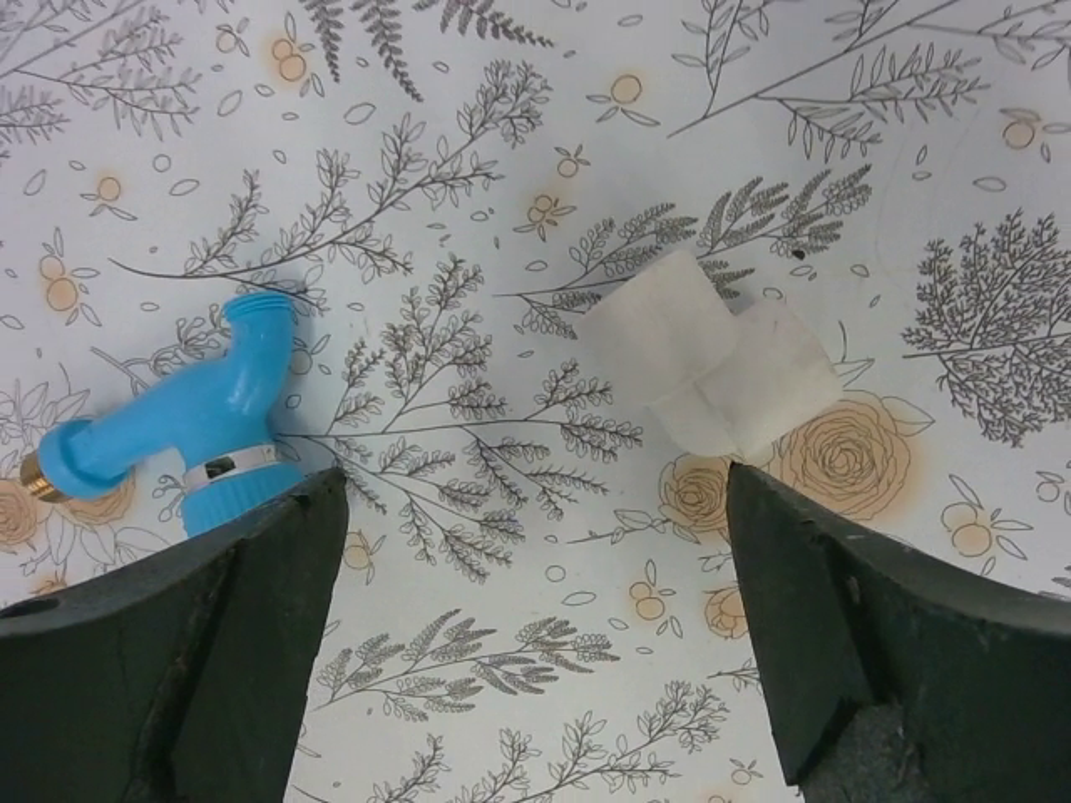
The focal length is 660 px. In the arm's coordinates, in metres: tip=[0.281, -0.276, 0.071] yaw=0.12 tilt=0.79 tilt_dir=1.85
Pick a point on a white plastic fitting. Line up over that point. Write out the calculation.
White plastic fitting: pixel (713, 360)
Where the gripper would land: (568, 448)
Gap right in the image ≈ 0.042 m
Gap up in the image ≈ 0.029 m
Image right, in the arm's axes = (cos(yaw), sin(yaw)) = (cos(0.12), sin(0.12)) = (0.993, 0.120)
Image up, in the arm's axes = (-sin(yaw), cos(yaw)) = (-0.120, 0.993)
Move = gap right · image right + gap up · image up = 0.042 · (0.993, 0.120) + 0.029 · (-0.120, 0.993) = (0.038, 0.034) m
Target = tip + move = (0.281, -0.276) + (0.038, 0.034) = (0.319, -0.242) m
Distance to move = √(0.038² + 0.034²) = 0.051 m
Lined up to begin with (within 0.02 m)? 0.051 ≥ 0.02, so no
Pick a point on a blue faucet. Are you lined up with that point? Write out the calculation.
Blue faucet: pixel (199, 434)
Where the gripper would land: (568, 448)
Gap right in the image ≈ -0.111 m
Gap up in the image ≈ 0.006 m
Image right, in the arm's axes = (cos(yaw), sin(yaw)) = (cos(0.12), sin(0.12)) = (0.993, 0.120)
Image up, in the arm's axes = (-sin(yaw), cos(yaw)) = (-0.120, 0.993)
Move = gap right · image right + gap up · image up = -0.111 · (0.993, 0.120) + 0.006 · (-0.120, 0.993) = (-0.111, -0.007) m
Target = tip + move = (0.281, -0.276) + (-0.111, -0.007) = (0.170, -0.283) m
Distance to move = √((-0.111)² + (-0.007)²) = 0.111 m
Lined up (within 0.02 m)? 0.111 ≥ 0.02, so no
